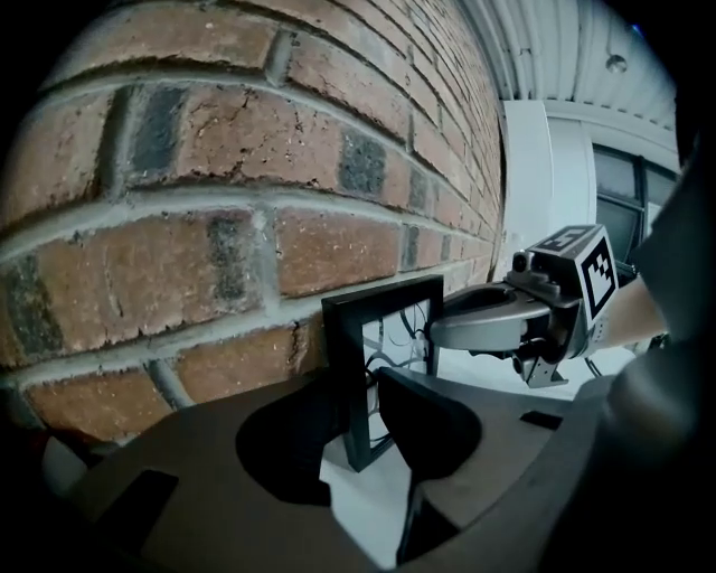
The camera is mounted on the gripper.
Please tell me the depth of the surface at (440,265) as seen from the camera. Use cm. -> Approx. 24 cm.
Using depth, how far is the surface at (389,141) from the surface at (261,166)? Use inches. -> Approx. 4 in.
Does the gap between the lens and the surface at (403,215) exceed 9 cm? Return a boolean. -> True
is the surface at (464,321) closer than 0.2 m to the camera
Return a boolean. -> True
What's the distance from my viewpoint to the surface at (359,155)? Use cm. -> Approx. 9 cm.
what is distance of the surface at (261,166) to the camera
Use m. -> Approx. 0.06 m.
